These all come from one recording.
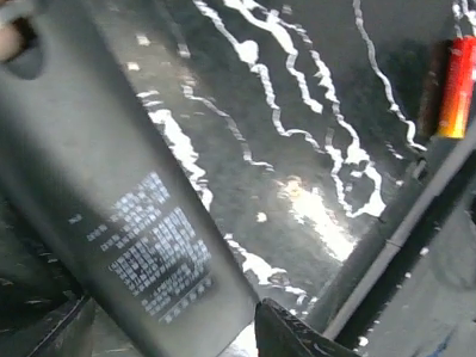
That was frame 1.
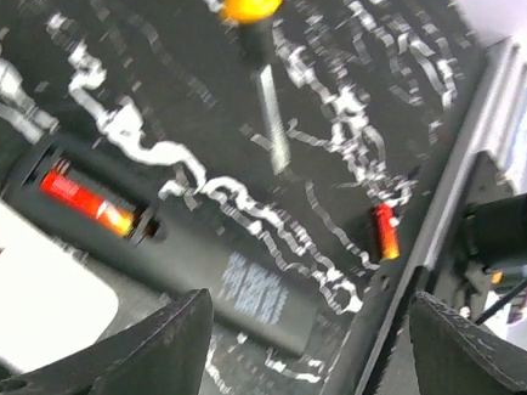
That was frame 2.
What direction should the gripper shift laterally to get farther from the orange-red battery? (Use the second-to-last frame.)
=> Left.
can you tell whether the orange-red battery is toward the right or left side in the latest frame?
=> Left.
